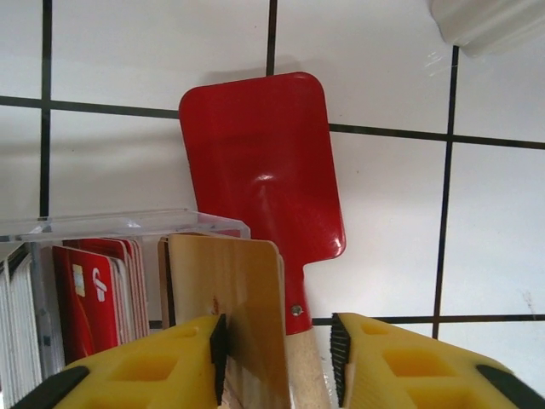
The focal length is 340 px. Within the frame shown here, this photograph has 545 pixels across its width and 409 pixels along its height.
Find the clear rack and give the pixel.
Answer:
[119, 223]

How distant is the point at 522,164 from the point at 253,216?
157 mm

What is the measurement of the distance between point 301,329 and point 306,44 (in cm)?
13.7

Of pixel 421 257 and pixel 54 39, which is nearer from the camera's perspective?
pixel 54 39

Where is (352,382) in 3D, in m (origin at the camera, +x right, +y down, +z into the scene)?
(0.019, 0.042, 0.080)

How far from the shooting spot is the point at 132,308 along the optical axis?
0.100 m

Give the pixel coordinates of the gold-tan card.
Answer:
[226, 281]

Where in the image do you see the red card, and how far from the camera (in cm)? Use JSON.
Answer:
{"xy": [85, 294], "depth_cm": 11.2}

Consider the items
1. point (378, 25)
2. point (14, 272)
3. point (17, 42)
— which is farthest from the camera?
point (378, 25)

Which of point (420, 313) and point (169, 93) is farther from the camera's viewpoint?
point (420, 313)

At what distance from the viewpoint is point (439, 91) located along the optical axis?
17.8 centimetres

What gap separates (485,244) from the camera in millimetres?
188

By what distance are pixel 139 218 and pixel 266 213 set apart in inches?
2.34

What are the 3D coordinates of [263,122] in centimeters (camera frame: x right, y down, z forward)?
(-0.4, -3.8, 14.9)

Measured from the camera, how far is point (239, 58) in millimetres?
160

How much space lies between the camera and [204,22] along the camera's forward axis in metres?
0.157

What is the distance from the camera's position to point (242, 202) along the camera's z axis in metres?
0.155

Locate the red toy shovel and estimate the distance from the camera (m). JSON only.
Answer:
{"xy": [260, 162], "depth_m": 0.153}

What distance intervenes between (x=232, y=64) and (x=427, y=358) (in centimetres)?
14.4

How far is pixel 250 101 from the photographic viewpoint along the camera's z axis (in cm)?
14.7

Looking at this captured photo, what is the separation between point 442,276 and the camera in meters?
0.185
